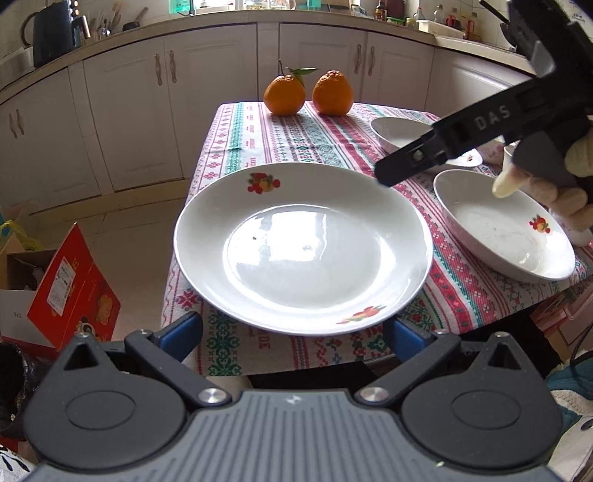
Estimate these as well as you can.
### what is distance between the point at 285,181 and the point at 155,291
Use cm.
It's about 82.1 cm.

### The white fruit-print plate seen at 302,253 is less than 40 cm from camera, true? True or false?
True

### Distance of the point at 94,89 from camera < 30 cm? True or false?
False

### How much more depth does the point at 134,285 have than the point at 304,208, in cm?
Just about 64.4 cm.

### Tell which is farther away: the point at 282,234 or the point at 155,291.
Farther: the point at 155,291

